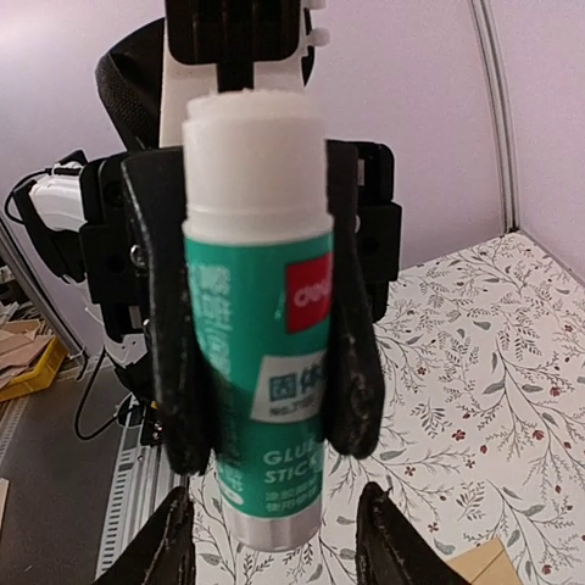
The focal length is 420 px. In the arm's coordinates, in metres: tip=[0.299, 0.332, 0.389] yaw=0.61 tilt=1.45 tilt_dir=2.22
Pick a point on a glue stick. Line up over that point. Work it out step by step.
Glue stick: pixel (257, 228)
Going straight down, the gripper lands at: (273, 502)
Gap right in the image ≈ 0.022 m, ignoring height (the point only appears left of the landing spot because of the viewpoint)
Gap up in the image ≈ -0.008 m, ignoring height (the point only appears above the landing spot because of the viewpoint)
Image right, in the arm's axes = (cos(yaw), sin(yaw)) = (cos(0.61), sin(0.61)) = (0.820, 0.573)
Image up, in the arm's axes = (-sin(yaw), cos(yaw)) = (-0.573, 0.820)
Move = gap right × image right + gap up × image up = 0.022 × (0.820, 0.573) + (-0.008) × (-0.573, 0.820) = (0.023, 0.006) m
Target = tip + move = (0.299, 0.332) + (0.023, 0.006) = (0.322, 0.338) m
Length of the move = √(0.023² + 0.006²) = 0.024 m
Lined up before moving (within 0.02 m)? 0.024 ≥ 0.02, so no
